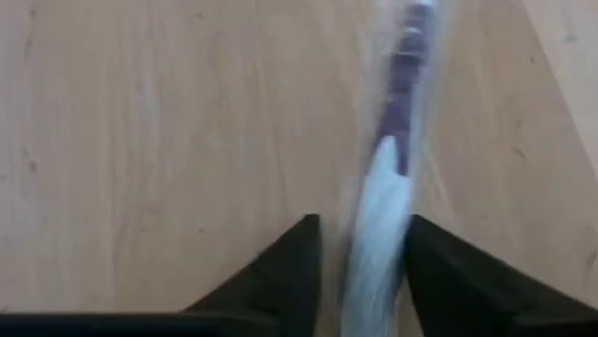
Need depth of the toothbrush at column 405, row 74 from the camera. Roughly is fine.
The toothbrush at column 405, row 74 sits about 11 centimeters away.
Need depth of the surface at column 460, row 262 from the camera. Roughly is fine.
The surface at column 460, row 262 sits about 7 centimeters away.
Need depth of the surface at column 95, row 295 from the camera. Roughly is fine.
The surface at column 95, row 295 sits about 9 centimeters away.
Need depth of the surface at column 311, row 219 from the camera. Roughly is fine.
The surface at column 311, row 219 sits about 10 centimeters away.
Need depth of the surface at column 151, row 170 from the camera. Roughly is fine.
The surface at column 151, row 170 sits about 10 centimeters away.
Need depth of the surface at column 179, row 294 from the camera. Roughly is fine.
The surface at column 179, row 294 sits about 9 centimeters away.
How far away does the surface at column 446, row 115 sit from the point where this was shot? Roughly is fine.
11 centimeters, roughly.
